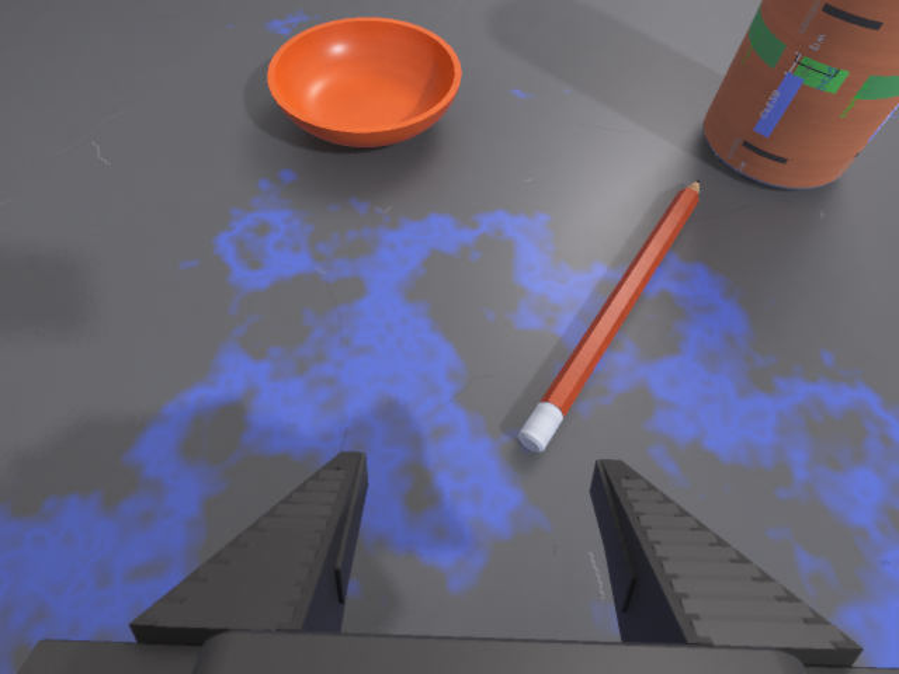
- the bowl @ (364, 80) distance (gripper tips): 8.9 inches
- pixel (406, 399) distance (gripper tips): 2.8 inches
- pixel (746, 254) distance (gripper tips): 6.7 inches
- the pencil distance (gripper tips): 3.8 inches
